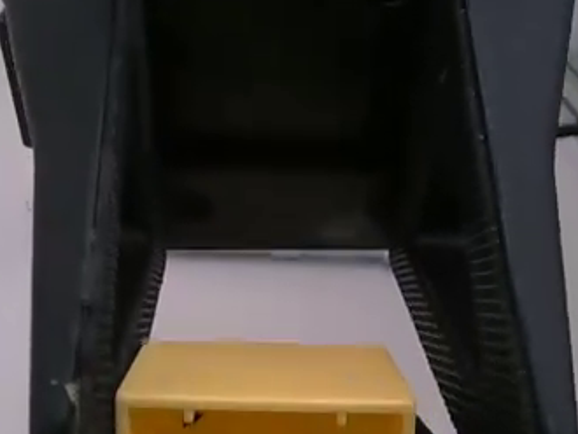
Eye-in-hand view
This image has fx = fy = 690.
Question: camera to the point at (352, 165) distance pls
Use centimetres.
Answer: 12.9

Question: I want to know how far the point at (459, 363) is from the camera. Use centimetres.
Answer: 8.8

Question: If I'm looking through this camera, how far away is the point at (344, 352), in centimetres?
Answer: 8.9

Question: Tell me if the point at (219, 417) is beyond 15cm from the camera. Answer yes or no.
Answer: no

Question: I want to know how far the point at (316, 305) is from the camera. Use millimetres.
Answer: 464

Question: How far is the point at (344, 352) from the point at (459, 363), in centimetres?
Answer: 1.5

